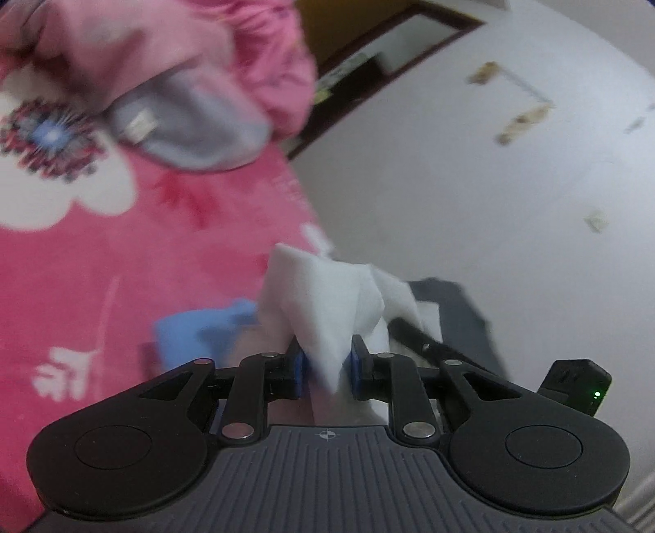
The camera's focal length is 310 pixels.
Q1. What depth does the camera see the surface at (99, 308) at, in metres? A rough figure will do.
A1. 0.16 metres.

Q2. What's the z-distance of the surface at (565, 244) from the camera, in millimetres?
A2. 986 millimetres.

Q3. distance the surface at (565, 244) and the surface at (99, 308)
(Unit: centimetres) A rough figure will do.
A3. 141 centimetres.

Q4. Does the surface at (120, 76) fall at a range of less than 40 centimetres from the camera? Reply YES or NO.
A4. YES.

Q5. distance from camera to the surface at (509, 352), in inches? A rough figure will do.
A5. 41 inches.

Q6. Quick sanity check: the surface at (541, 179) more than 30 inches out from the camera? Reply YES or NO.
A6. YES.

